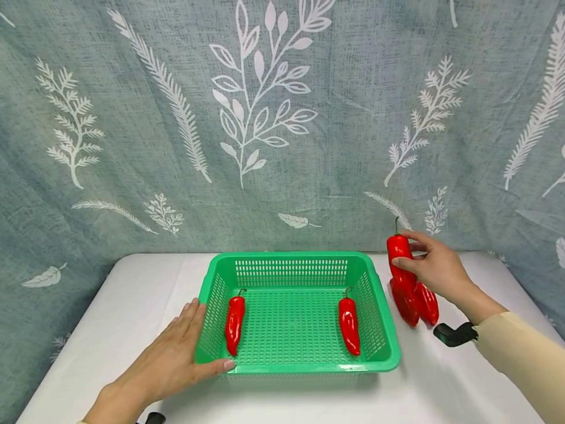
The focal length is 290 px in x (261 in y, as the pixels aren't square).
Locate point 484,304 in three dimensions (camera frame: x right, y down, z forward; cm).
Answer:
(27.5, 14.0, 38.5)

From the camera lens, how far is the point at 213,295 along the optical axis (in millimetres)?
592

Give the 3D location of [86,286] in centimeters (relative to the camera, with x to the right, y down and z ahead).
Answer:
(-43.8, 18.4, 67.3)

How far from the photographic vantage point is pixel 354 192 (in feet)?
2.009

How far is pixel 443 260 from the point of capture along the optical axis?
17.45 inches

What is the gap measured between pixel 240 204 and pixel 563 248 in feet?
2.167

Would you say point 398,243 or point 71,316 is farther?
point 71,316

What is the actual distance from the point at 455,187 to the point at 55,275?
0.832 m

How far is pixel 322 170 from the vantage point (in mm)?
576

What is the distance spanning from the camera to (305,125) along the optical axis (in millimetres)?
512

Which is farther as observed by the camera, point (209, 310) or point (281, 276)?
point (281, 276)

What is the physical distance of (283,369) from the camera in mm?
545

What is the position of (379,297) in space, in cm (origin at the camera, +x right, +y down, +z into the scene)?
(18.5, 18.0, 54.5)

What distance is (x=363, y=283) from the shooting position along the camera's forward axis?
60.9 centimetres

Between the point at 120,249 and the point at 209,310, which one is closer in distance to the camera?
the point at 209,310

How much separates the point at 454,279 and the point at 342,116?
12.96 inches

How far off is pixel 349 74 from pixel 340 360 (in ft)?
1.812

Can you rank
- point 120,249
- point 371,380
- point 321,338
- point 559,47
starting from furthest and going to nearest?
1. point 120,249
2. point 321,338
3. point 371,380
4. point 559,47

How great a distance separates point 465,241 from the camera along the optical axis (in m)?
0.734

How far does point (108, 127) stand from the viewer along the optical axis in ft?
1.695

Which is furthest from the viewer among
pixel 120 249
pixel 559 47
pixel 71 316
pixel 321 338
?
pixel 120 249

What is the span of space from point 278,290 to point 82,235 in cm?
44.7

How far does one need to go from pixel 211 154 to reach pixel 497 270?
0.751m
